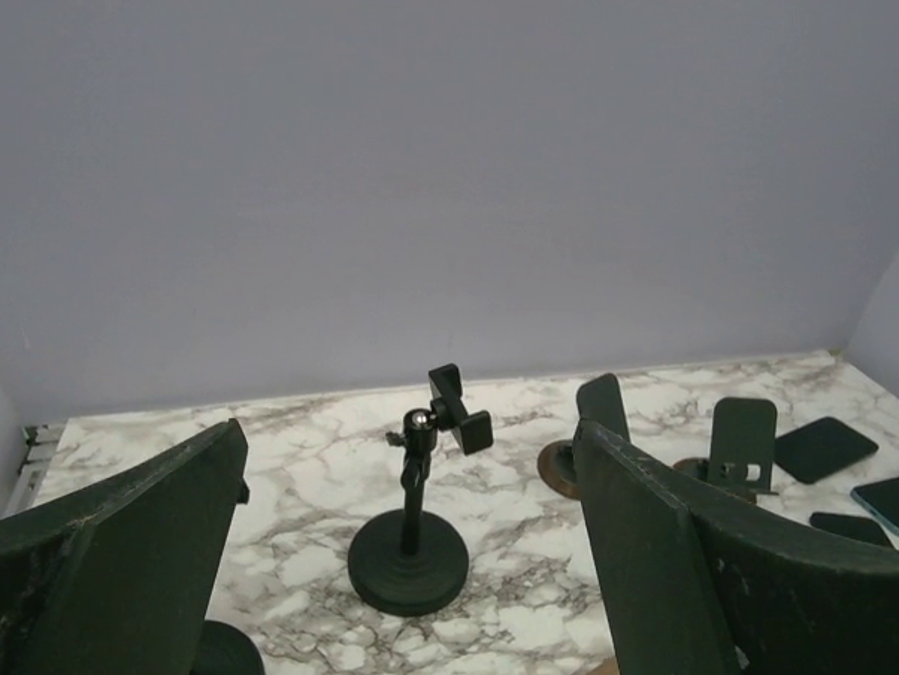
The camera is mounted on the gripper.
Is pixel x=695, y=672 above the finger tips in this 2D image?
no
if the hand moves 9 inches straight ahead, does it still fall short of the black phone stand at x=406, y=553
no
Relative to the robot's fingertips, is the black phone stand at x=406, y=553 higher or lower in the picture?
lower
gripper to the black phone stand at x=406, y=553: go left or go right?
left
